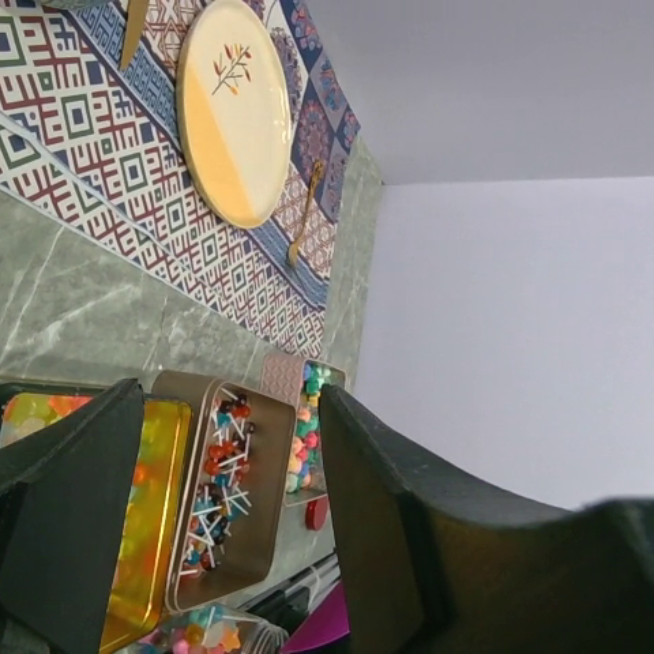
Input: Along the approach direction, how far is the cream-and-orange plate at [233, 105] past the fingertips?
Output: The cream-and-orange plate at [233, 105] lies ahead of the gripper tips, along the gripper axis, by 15.9 inches.
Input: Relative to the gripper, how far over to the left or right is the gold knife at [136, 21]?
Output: Lining my fingers up with the gold knife at [136, 21] takes a sideways move of 3.2 inches to the left.
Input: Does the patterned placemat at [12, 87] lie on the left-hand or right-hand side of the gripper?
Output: The lateral correction needed for the patterned placemat at [12, 87] is to the left.
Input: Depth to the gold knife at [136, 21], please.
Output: Along the camera's viewing axis, the gold knife at [136, 21] is 15.2 inches out.
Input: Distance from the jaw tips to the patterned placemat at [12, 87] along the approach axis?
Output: Only counting the approach direction, the patterned placemat at [12, 87] is forward of the fingertip plane by 8.5 inches.
